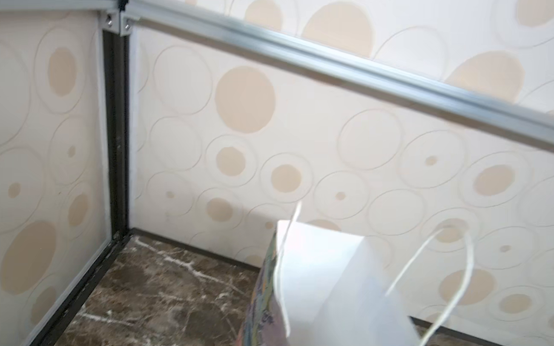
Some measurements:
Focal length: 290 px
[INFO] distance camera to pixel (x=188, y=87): 49.5 cm
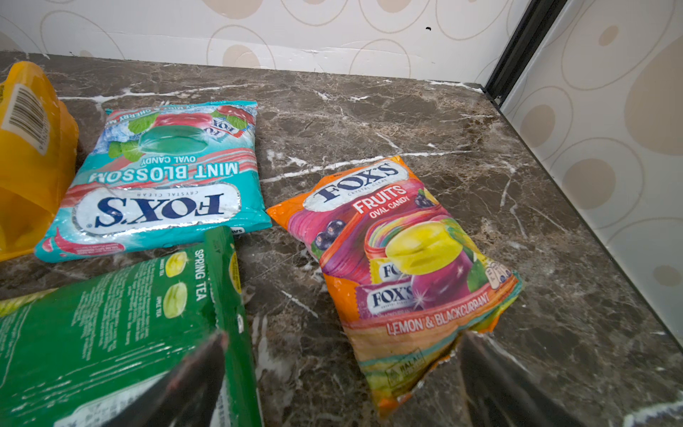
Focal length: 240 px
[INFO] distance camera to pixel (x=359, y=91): 33.2 cm
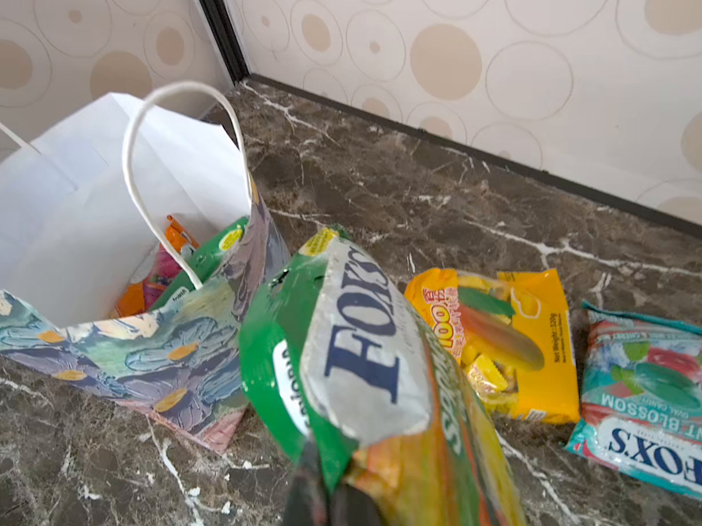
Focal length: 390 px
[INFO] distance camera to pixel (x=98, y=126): 29.0 cm
